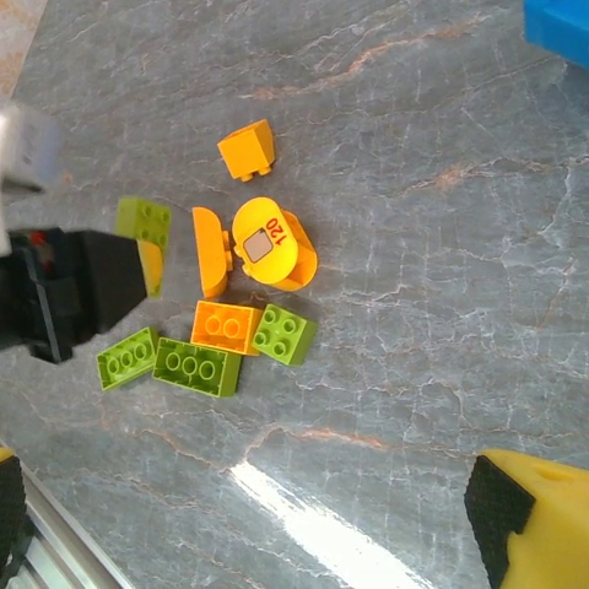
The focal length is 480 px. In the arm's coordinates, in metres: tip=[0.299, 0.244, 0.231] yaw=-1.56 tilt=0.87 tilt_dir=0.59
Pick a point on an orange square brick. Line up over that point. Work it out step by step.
Orange square brick: at (226, 325)
Going straight down, the gripper lands at: (451, 427)
Offset right in the picture ≈ -0.136 m
Offset up in the picture ≈ 0.067 m
Picture right, in the arm's axes = (cos(yaw), sin(yaw)) = (cos(-1.56), sin(-1.56)) = (0.011, -1.000)
Picture up, in the arm's axes = (-sin(yaw), cos(yaw)) = (1.000, 0.011)
Move = offset right × picture right + offset up × picture up = -0.136 × (0.011, -1.000) + 0.067 × (1.000, 0.011) = (0.066, 0.137) m
New position = tip + move = (0.299, 0.244) + (0.066, 0.137) = (0.365, 0.381) m
Length of the move = √(0.066² + 0.137²) = 0.152 m
Lined up to begin with (within 0.02 m)? 0.152 ≥ 0.02, so no
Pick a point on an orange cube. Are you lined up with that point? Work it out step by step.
Orange cube: at (247, 150)
Going straight down, the gripper lands at: (451, 427)
Offset right in the picture ≈ -0.115 m
Offset up in the picture ≈ 0.194 m
Picture right, in the arm's axes = (cos(yaw), sin(yaw)) = (cos(-1.56), sin(-1.56)) = (0.011, -1.000)
Picture up, in the arm's axes = (-sin(yaw), cos(yaw)) = (1.000, 0.011)
Move = offset right × picture right + offset up × picture up = -0.115 × (0.011, -1.000) + 0.194 × (1.000, 0.011) = (0.193, 0.117) m
New position = tip + move = (0.299, 0.244) + (0.193, 0.117) = (0.492, 0.361) m
Length of the move = √(0.193² + 0.117²) = 0.226 m
Lined up (within 0.02 m)? 0.226 ≥ 0.02, so no
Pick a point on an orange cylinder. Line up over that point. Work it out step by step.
Orange cylinder: at (270, 244)
Going straight down, the gripper lands at: (451, 427)
Offset right in the picture ≈ -0.094 m
Offset up in the picture ≈ 0.116 m
Picture right, in the arm's axes = (cos(yaw), sin(yaw)) = (cos(-1.56), sin(-1.56)) = (0.011, -1.000)
Picture up, in the arm's axes = (-sin(yaw), cos(yaw)) = (1.000, 0.011)
Move = offset right × picture right + offset up × picture up = -0.094 × (0.011, -1.000) + 0.116 × (1.000, 0.011) = (0.115, 0.095) m
New position = tip + move = (0.299, 0.244) + (0.115, 0.095) = (0.414, 0.339) m
Length of the move = √(0.115² + 0.095²) = 0.149 m
Lined up to begin with (within 0.02 m)? 0.149 ≥ 0.02, so no
